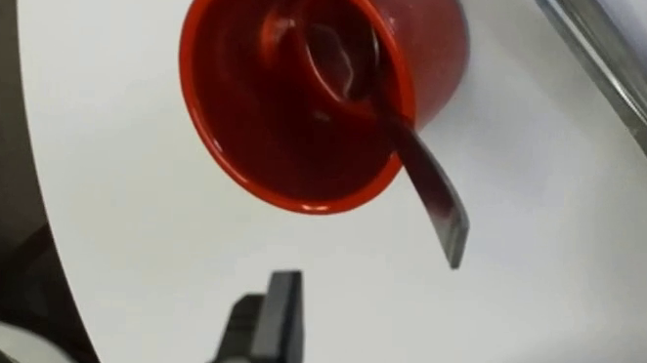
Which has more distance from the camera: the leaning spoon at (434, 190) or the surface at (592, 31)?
I'd go with the surface at (592, 31).

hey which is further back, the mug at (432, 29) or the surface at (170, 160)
Looks like the surface at (170, 160).

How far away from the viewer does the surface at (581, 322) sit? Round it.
Somewhere near 32 cm.

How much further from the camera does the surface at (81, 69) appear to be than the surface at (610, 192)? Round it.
About 12 cm.

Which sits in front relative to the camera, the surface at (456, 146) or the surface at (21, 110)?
The surface at (456, 146) is closer.

